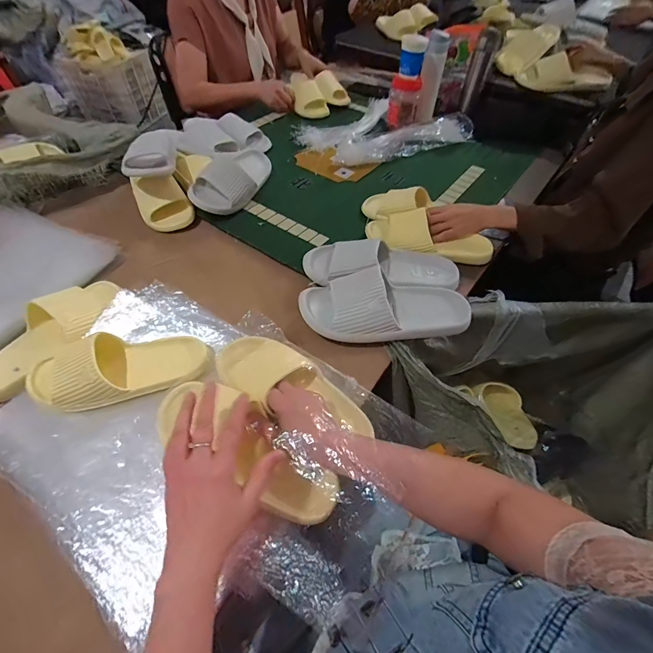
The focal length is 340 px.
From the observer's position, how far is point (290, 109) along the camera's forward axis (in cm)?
112.8

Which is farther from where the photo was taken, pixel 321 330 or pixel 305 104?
pixel 305 104

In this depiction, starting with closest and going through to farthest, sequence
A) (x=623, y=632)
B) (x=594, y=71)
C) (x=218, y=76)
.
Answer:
(x=623, y=632), (x=594, y=71), (x=218, y=76)

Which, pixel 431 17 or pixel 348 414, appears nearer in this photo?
pixel 348 414

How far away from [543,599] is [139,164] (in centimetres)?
89.5

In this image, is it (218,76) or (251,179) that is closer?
(251,179)

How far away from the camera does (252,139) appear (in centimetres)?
97.2

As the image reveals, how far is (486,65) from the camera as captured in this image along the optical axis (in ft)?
3.480

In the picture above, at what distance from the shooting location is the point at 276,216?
785mm

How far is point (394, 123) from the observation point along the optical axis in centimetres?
109.1

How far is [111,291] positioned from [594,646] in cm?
72.5

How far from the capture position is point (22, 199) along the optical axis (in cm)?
80.4

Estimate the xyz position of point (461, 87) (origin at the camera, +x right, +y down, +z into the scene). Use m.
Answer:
(0.451, -0.801, 1.145)

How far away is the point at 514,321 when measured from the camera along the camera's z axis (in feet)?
2.075

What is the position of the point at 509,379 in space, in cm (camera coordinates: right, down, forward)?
(46.7, 13.6, 87.5)

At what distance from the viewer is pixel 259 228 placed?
0.766 metres

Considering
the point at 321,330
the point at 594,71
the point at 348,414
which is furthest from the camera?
the point at 594,71

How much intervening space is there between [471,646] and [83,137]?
4.014ft

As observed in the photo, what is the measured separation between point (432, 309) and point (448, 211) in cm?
24.7

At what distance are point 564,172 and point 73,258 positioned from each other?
3.682ft

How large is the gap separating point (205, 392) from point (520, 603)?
1.066 feet

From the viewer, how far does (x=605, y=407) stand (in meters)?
0.685

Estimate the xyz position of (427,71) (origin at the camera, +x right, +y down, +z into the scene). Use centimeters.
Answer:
(30.3, -76.1, 102.4)
